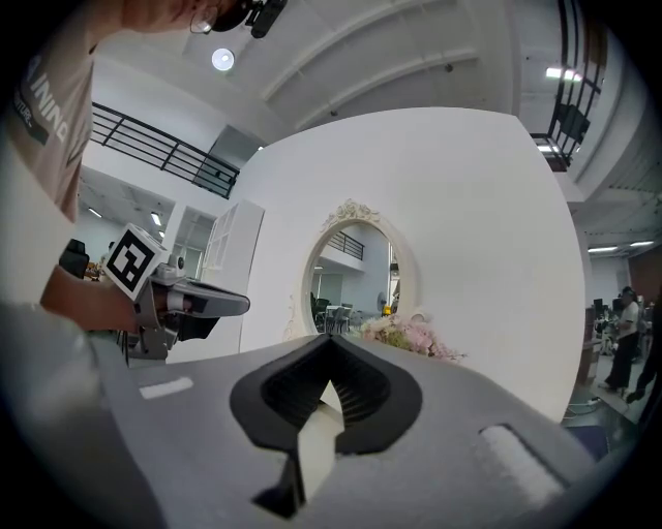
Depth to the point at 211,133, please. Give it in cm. Approximately 262.7 cm.
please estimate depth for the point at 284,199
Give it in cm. It's about 115.2 cm away.
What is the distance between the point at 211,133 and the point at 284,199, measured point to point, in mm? It comes to 3952 mm.
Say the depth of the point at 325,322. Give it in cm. About 66.4 cm from the camera.
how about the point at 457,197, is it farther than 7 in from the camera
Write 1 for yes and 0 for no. 1
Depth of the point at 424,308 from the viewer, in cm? I'd say 42.1 cm.
